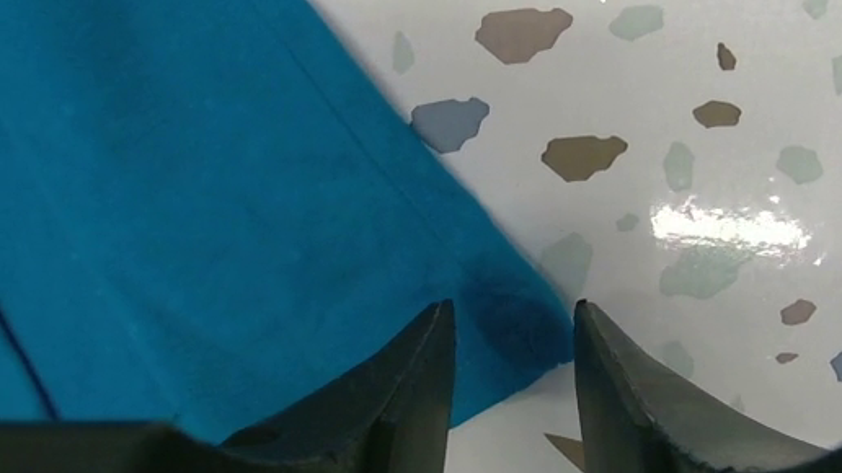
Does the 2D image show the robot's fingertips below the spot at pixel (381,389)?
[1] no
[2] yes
[1]
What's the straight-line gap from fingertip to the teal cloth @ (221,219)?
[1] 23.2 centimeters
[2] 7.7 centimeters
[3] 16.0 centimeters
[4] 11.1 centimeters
[2]
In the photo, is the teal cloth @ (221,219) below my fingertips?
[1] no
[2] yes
[1]
